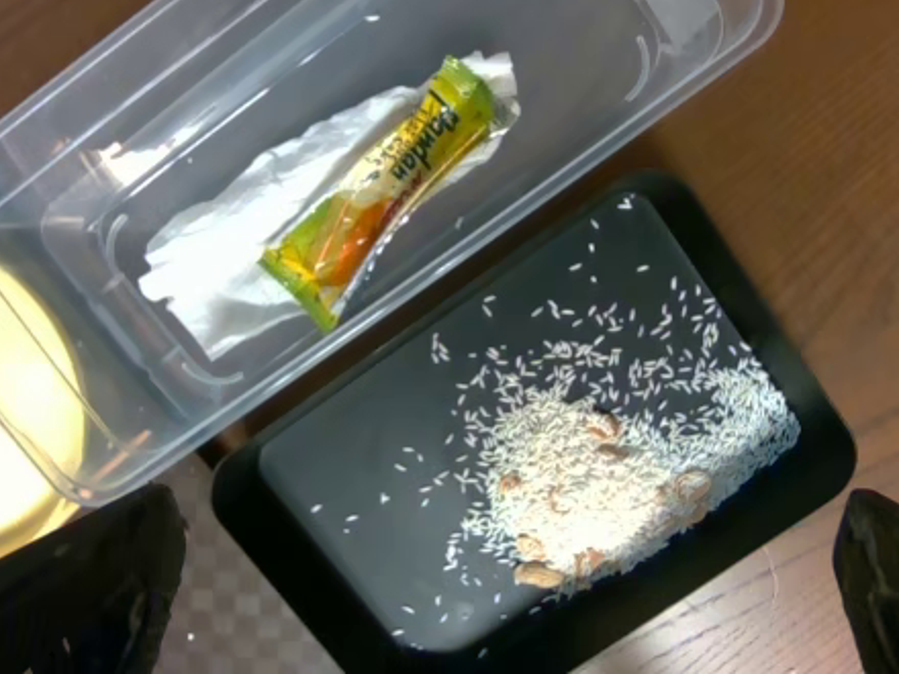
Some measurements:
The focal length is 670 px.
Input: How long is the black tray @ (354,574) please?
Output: Taking its longest dimension, the black tray @ (354,574) measures about 29.6 cm.
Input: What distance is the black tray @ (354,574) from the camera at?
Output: The black tray @ (354,574) has a depth from the camera of 36.0 cm.
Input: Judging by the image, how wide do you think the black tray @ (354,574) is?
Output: The span of the black tray @ (354,574) from edge to edge is 20.5 cm.
